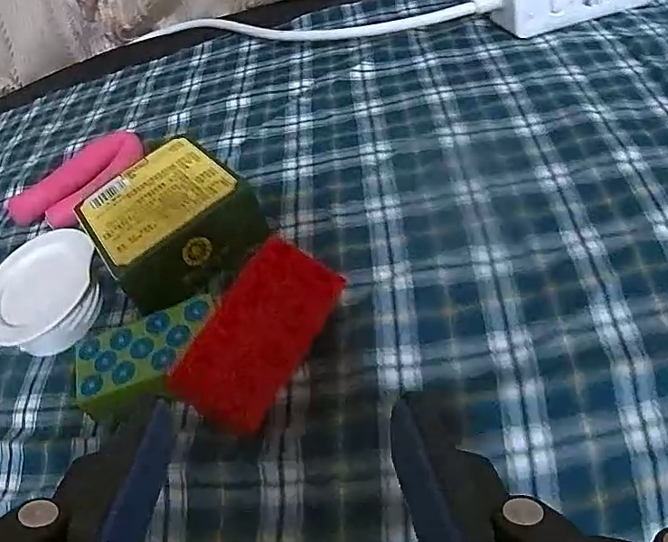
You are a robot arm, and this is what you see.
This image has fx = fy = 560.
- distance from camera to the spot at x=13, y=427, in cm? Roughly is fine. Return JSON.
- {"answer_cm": 20}
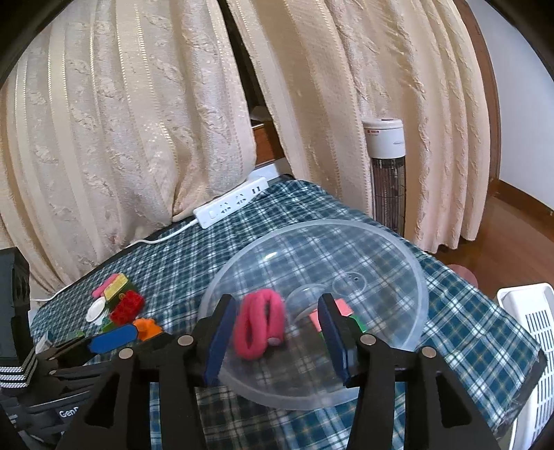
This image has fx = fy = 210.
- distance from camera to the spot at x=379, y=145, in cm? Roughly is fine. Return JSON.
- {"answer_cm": 45}
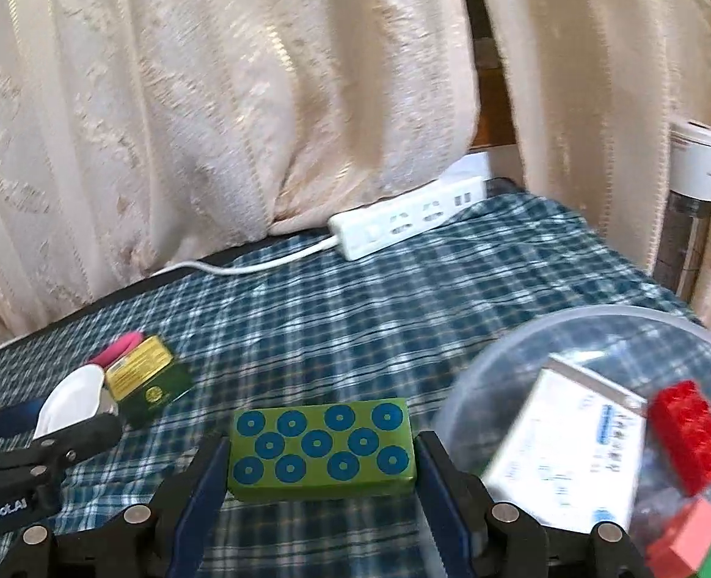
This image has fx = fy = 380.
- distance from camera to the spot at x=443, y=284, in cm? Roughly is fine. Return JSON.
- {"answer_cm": 32}
